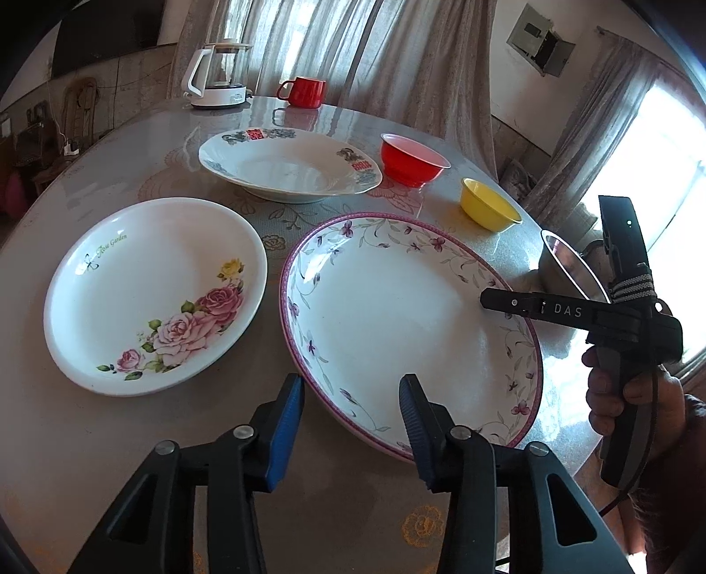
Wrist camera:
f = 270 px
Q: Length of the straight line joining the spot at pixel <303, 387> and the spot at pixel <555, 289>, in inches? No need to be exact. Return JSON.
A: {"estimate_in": 14}
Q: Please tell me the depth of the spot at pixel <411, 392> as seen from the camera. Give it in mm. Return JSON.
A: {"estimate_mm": 98}
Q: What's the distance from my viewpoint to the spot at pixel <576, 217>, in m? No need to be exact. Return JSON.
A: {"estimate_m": 1.66}
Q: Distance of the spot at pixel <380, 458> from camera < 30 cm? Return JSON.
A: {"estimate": true}
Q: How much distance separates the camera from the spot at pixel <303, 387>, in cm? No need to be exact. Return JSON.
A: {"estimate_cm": 11}
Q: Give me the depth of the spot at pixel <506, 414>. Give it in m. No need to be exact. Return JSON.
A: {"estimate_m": 0.15}
